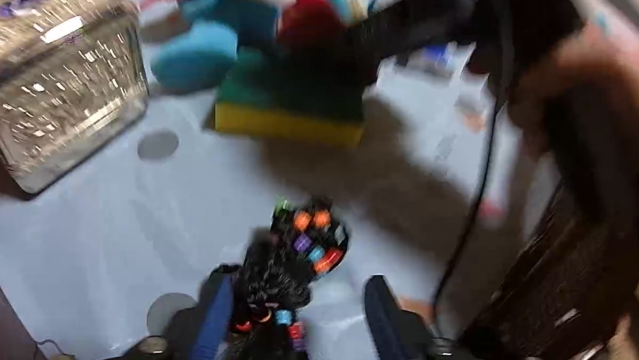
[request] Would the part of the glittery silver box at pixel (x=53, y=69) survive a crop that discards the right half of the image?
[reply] yes
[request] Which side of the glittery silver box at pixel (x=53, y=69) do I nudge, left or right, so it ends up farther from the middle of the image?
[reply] right
